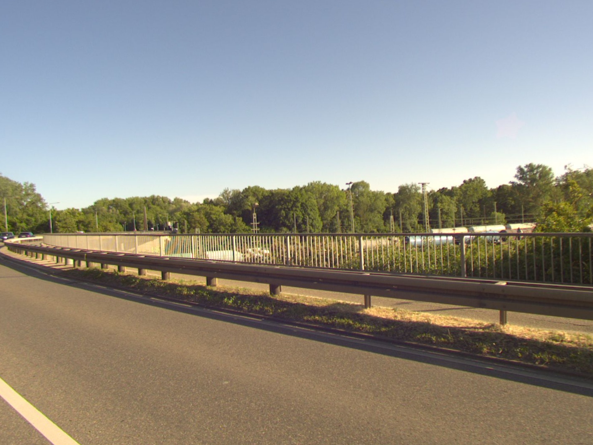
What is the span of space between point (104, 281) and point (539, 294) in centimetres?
1039

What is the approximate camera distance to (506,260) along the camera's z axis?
8.51 meters

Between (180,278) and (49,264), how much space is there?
10.3 meters

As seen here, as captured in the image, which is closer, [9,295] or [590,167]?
[9,295]

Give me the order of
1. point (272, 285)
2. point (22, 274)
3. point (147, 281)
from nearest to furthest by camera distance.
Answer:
point (272, 285) → point (147, 281) → point (22, 274)

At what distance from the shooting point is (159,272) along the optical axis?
1228 cm

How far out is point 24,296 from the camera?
942 cm

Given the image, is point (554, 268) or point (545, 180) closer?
point (554, 268)

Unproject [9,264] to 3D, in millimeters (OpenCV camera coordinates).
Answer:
(-12969, 1834, 18718)

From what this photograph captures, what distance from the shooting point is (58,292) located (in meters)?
9.94

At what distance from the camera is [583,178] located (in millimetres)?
12133

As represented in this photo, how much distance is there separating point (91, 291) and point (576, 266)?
34.0 ft

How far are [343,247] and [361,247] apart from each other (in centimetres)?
122

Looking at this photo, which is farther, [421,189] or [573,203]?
[421,189]

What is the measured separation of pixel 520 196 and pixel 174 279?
10268 mm

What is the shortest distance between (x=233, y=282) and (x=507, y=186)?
29.0 feet

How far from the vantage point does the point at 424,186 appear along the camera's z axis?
6742 centimetres

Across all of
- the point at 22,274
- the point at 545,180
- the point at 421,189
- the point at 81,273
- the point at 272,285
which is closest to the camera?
the point at 272,285

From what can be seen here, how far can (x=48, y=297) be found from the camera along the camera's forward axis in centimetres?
909

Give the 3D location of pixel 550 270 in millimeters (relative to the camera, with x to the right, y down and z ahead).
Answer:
(4653, 864, 7748)

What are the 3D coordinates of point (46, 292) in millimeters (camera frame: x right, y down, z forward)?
(-6000, 1640, 9946)

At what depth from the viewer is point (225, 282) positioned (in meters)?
10.1

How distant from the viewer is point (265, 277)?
25.0ft
